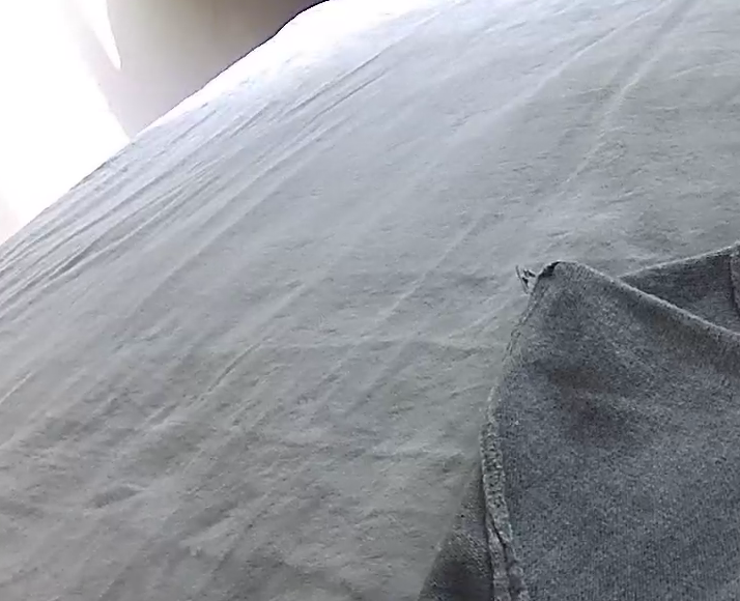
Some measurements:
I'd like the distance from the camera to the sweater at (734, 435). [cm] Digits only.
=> 19.9
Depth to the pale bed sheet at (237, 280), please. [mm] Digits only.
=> 489
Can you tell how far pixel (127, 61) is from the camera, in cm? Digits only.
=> 195.8
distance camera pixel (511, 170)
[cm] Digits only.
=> 44.9
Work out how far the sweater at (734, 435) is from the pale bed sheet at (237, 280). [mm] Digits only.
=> 349
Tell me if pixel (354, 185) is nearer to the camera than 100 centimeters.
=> yes
